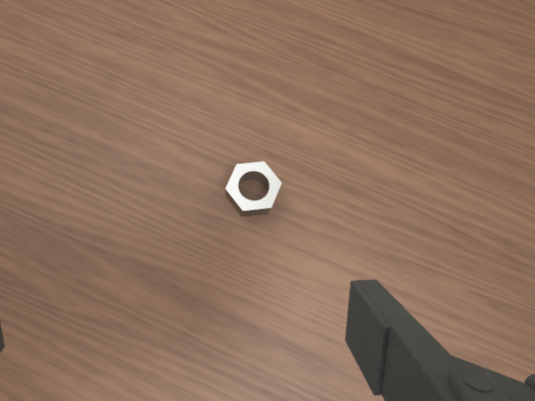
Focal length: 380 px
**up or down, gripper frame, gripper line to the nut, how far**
up by 0.005 meters

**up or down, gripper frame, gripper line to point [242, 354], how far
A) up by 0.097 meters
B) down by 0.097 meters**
B) down by 0.097 meters

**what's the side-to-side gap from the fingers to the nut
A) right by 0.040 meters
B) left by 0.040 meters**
A) right by 0.040 meters

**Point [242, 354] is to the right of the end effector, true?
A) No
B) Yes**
B) Yes

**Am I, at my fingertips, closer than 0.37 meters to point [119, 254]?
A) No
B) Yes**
B) Yes

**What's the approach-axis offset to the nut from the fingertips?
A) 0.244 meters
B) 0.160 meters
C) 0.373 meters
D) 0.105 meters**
B) 0.160 meters

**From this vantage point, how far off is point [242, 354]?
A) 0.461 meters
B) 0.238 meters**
B) 0.238 meters

